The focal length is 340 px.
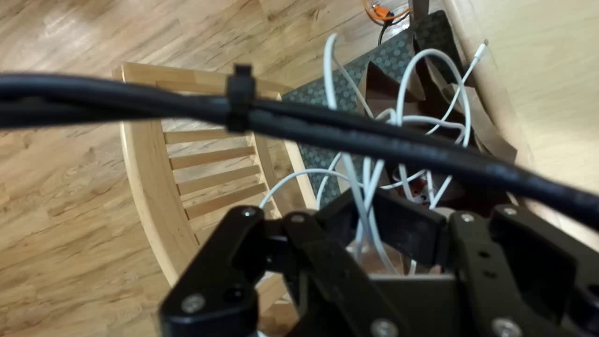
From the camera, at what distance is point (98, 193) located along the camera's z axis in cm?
179.6

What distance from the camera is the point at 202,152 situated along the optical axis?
26.84 inches

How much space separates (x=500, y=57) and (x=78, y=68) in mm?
1944

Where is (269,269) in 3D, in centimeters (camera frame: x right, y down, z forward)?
(-1.1, 3.5, 11.9)

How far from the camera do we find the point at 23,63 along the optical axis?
1876mm

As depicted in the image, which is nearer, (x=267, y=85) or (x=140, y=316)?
(x=267, y=85)

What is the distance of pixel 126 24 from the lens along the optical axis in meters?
1.624

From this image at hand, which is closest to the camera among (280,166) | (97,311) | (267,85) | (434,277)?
(434,277)

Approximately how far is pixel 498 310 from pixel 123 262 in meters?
2.035

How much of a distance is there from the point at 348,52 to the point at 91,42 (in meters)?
1.298

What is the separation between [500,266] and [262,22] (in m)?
1.465

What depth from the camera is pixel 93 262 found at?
73.62 inches

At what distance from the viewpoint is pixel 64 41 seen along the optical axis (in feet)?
5.775

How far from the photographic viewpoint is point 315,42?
1336 mm

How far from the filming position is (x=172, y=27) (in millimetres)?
1543

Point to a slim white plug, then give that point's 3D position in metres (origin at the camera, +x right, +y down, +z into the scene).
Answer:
(480,50), at (0.235, -0.157, 0.453)

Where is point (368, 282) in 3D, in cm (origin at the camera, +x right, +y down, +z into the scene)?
(1.7, 2.8, 8.6)

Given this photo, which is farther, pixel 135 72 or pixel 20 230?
pixel 20 230

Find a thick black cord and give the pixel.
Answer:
(364, 141)
